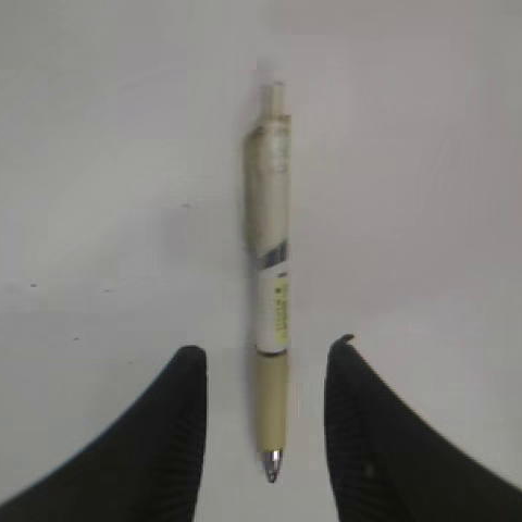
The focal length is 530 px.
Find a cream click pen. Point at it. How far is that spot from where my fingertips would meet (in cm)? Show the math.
Where the fingertips would meet: pixel (267, 384), depth ≈ 12.0 cm
Cream click pen: pixel (273, 293), depth ≈ 18.8 cm
Ahead = object depth - fingertip depth = 18.8 - 12.0 = 6.8 cm
Right of the fingertips ≈ 0.3 cm
Down from the fingertips ≈ -1.4 cm
Total distance = √(ahead² + right² + down²) = √(6.8² + 0.3² + (-1.4)²) = 6.9 cm
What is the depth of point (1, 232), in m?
0.179
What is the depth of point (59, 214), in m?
0.179
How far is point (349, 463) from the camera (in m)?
0.096
